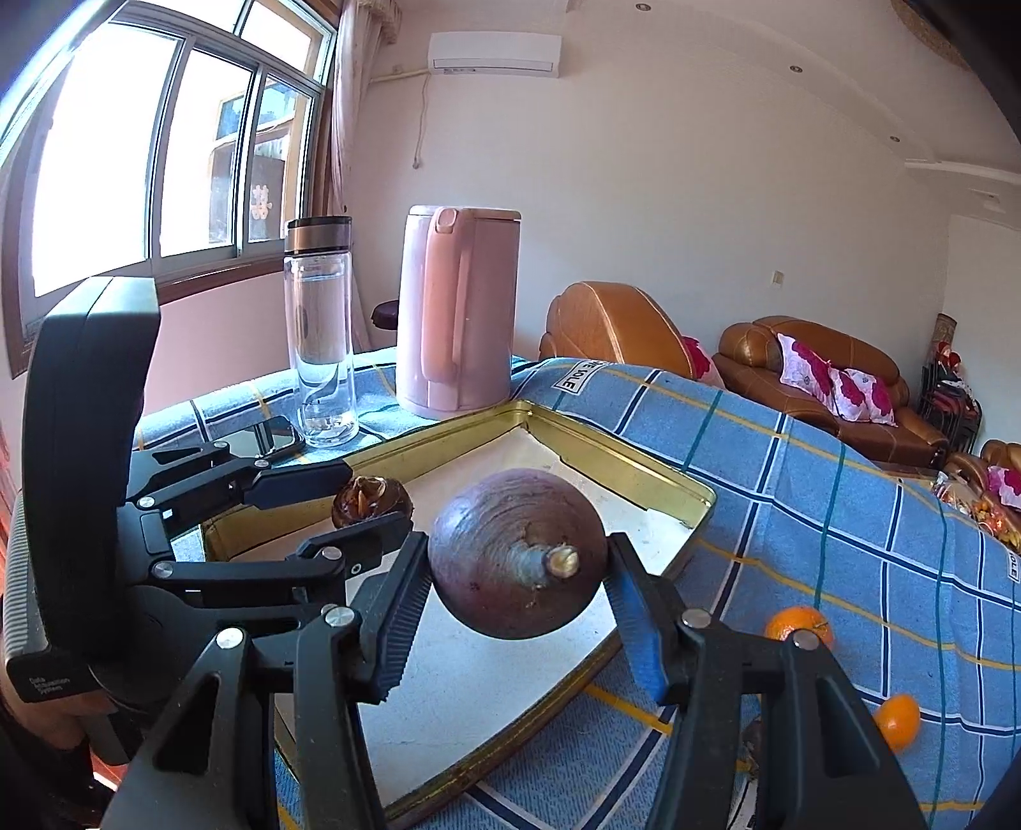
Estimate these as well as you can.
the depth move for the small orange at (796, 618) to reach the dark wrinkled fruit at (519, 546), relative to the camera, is closer
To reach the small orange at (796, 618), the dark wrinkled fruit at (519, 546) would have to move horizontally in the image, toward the right.
